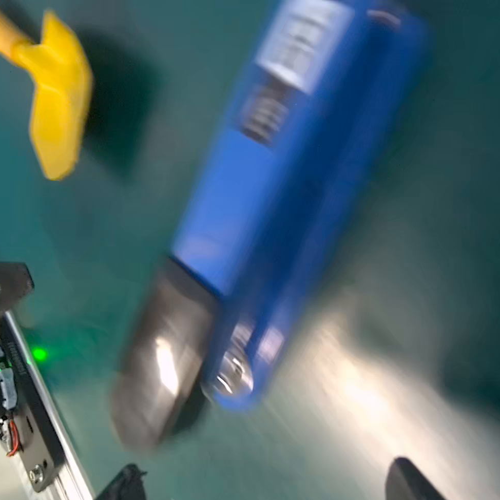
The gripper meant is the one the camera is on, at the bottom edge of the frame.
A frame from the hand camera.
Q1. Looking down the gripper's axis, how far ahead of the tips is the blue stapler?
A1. Around 52 millimetres to go.

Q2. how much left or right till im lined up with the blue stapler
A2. 21 millimetres right.

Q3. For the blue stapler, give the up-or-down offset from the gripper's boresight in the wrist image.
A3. Roughly 91 millimetres up.

